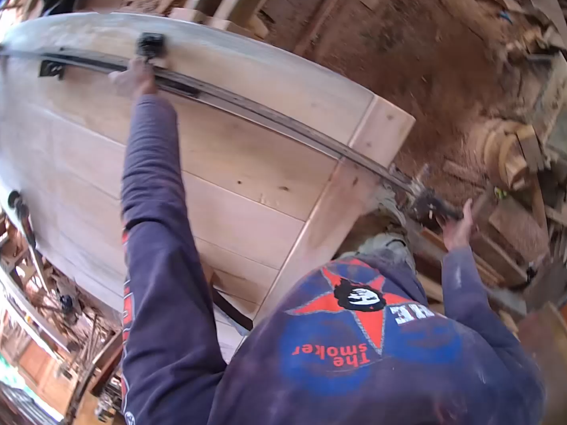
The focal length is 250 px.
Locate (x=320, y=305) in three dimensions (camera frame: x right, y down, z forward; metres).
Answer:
(0.046, 0.121, 0.300)

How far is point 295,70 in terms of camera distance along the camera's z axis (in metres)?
0.385

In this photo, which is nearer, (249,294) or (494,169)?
(249,294)

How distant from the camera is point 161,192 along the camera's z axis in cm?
26.5

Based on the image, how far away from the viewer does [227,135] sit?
465mm

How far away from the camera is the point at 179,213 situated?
271 millimetres

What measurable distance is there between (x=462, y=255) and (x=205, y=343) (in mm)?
558

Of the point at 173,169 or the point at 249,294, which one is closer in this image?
the point at 173,169

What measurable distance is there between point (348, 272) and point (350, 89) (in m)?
0.329

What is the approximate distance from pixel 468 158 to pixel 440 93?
397 millimetres

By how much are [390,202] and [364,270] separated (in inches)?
14.81

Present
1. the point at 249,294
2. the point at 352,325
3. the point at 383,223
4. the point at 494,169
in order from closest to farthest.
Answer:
the point at 352,325, the point at 383,223, the point at 249,294, the point at 494,169

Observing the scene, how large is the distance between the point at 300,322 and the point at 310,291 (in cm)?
7.0

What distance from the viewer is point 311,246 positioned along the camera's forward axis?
56.1 cm

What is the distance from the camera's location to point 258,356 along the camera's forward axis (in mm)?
213

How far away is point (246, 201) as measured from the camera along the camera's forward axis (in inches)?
20.64

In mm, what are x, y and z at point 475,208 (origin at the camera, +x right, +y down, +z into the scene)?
(1140, -23, 1130)

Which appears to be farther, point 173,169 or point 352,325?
point 173,169

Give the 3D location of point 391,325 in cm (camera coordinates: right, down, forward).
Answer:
(12.1, 13.1, 23.9)

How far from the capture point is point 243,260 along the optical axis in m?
0.596

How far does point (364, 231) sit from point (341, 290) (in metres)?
0.286

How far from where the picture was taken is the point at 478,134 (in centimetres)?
99.3

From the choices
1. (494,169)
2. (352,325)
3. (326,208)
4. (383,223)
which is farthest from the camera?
(494,169)
